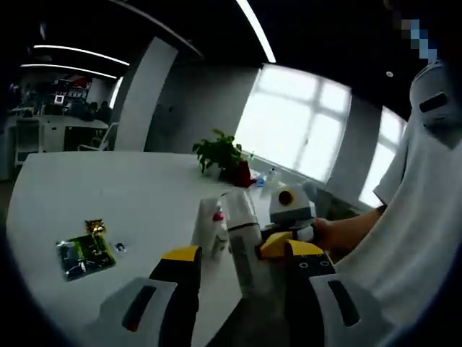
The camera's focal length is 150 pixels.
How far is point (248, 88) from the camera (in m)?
2.493
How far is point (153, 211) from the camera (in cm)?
50.2
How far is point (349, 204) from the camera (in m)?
1.895
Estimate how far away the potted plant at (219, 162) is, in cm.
113.9
